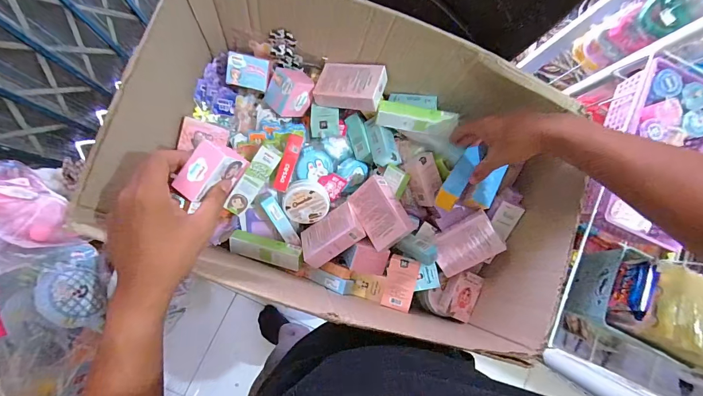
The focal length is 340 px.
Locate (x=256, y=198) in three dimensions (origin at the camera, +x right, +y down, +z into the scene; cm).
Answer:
(-15.9, 0.0, 56.7)

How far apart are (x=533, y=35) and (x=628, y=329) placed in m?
0.369

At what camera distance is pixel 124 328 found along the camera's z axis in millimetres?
294

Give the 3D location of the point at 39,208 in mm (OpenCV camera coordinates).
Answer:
(-329, 11, 357)

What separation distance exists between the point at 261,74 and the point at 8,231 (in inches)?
13.98

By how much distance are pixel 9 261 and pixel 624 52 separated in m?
0.865

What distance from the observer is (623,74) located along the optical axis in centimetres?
52.3

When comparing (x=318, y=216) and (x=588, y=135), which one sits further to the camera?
(x=318, y=216)

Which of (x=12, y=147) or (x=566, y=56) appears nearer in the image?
(x=566, y=56)

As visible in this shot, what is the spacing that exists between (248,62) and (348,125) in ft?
0.616

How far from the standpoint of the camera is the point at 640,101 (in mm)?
461

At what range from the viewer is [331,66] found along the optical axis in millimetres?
563

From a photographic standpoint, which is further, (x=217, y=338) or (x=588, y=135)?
(x=217, y=338)

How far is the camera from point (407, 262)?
1.768ft

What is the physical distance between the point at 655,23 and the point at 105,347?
795mm

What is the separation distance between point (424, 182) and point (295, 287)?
26.8 centimetres

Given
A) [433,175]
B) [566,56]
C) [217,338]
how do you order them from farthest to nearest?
[217,338], [566,56], [433,175]

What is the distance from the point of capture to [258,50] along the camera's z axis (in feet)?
1.857

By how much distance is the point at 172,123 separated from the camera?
1.658 feet

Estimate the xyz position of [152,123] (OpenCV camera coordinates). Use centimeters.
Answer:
(-26.4, -9.8, 44.9)

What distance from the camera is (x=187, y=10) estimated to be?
1.446 ft

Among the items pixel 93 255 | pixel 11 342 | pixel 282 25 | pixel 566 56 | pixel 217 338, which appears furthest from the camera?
pixel 217 338

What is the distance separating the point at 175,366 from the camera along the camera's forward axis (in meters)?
1.174
